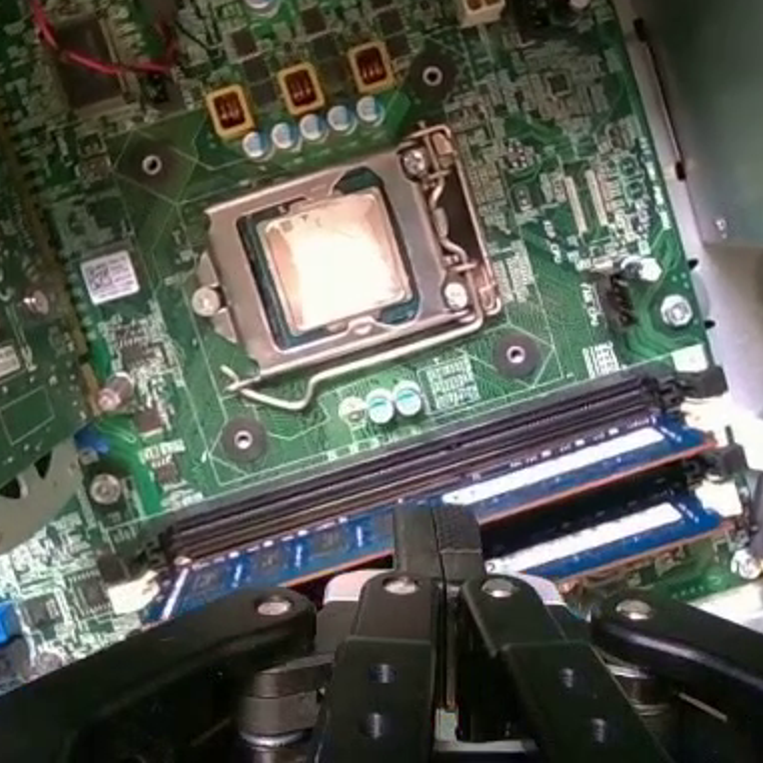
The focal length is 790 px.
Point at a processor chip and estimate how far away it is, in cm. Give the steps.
Position in the image: (333, 253)
Endpoints: (274, 279), (395, 242)
Apparent size = sqrt((395 - 274)^2 + (279 - 242)^2) = 127 px
Physical size: about 3.2 cm
Depth = focal length * physical size / apparent size = 790 * 3.2 / 127 = 19.9 cm
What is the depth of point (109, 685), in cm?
8.8
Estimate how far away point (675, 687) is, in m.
0.10
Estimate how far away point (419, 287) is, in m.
0.20
